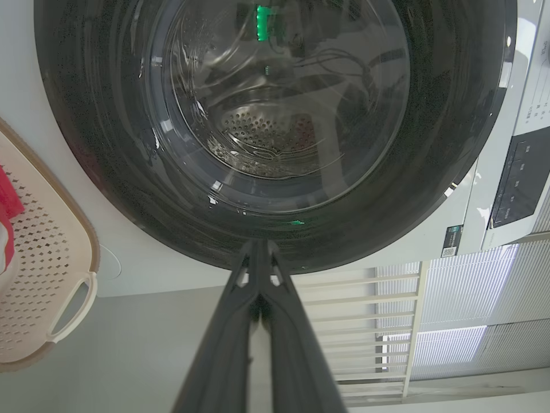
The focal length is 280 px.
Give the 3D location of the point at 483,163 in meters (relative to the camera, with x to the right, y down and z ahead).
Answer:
(0.291, -0.059, 0.386)

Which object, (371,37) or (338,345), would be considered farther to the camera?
(338,345)

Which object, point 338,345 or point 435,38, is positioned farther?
point 338,345

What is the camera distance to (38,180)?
39.3 centimetres

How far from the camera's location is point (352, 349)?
240.0 cm

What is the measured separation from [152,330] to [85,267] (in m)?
0.435

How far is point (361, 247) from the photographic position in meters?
0.408

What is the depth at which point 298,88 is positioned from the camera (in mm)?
370

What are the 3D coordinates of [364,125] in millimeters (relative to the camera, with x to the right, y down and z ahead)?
(120, -105, 372)

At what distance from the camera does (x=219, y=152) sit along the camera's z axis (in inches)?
16.55

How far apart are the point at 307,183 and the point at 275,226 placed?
0.270 feet

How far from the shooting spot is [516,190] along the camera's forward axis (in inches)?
16.31

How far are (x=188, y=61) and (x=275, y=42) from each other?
0.366 feet

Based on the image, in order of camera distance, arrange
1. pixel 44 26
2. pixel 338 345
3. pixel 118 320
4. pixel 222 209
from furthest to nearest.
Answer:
pixel 338 345 > pixel 118 320 > pixel 222 209 > pixel 44 26

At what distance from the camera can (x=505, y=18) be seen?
25.4cm

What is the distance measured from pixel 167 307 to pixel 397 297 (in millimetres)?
1637

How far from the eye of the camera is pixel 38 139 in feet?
1.225
